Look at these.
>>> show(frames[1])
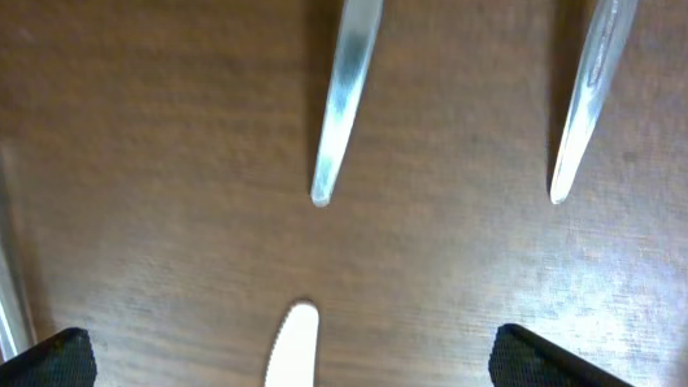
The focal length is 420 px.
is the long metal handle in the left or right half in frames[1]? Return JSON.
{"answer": "right"}
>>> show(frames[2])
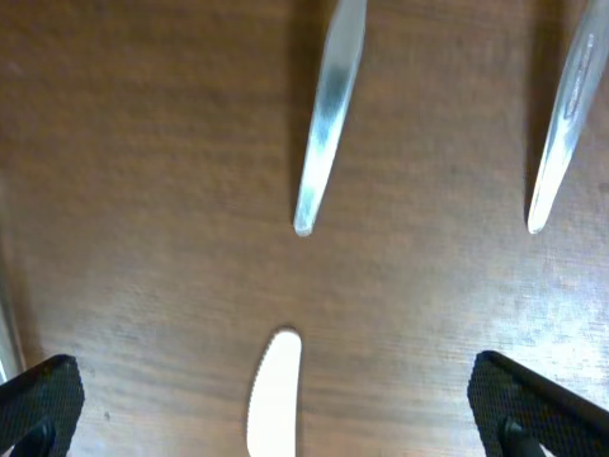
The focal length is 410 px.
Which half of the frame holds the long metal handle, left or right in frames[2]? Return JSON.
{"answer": "right"}
